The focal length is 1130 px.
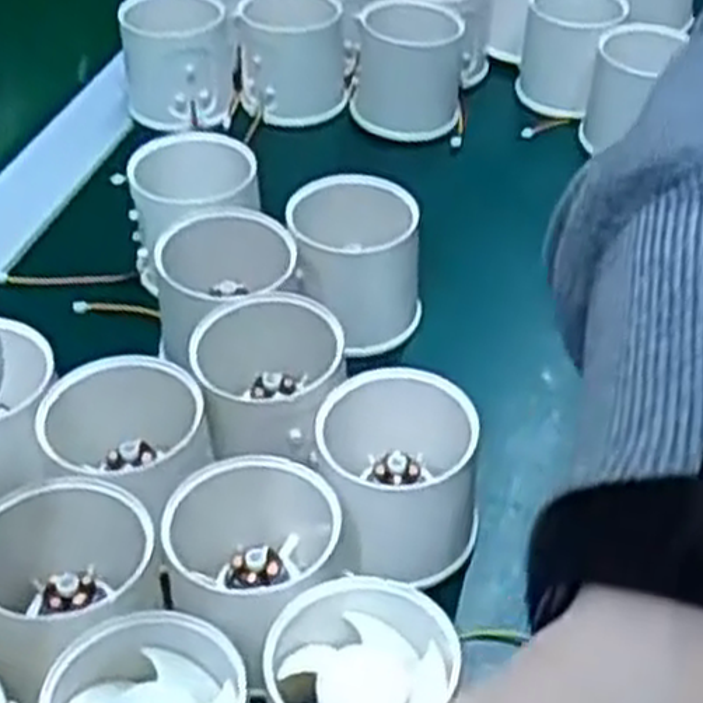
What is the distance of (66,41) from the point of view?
162.6 centimetres

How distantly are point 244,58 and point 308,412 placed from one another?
274mm

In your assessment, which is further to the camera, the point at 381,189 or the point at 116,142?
the point at 116,142

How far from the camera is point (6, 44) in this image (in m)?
1.615

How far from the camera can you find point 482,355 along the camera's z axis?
0.604m

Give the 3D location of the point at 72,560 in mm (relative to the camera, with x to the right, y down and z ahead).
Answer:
(-90, 68, 368)

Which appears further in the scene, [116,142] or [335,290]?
[116,142]

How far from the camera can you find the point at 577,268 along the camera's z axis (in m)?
0.255

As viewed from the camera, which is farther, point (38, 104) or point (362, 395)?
point (38, 104)

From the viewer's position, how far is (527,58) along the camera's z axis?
605 mm

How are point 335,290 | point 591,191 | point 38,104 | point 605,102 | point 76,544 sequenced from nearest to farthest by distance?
1. point 591,191
2. point 76,544
3. point 335,290
4. point 605,102
5. point 38,104

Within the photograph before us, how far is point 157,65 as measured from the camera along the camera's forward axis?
567 millimetres

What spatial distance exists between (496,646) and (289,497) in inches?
3.22

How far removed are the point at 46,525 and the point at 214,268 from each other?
0.123 metres

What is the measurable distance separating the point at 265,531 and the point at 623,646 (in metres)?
0.220

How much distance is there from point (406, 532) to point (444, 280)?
26.5cm

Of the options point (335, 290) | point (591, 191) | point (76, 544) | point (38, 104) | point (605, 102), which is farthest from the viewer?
point (38, 104)

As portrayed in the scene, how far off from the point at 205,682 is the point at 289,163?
351 mm

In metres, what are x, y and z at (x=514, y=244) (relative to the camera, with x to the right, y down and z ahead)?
(0.085, -0.055, 0.583)

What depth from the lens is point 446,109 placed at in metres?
0.584

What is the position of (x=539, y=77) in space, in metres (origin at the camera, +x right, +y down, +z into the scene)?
(0.102, -0.147, 0.609)

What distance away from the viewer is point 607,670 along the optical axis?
6.34 inches

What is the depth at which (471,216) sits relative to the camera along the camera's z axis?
0.584 m
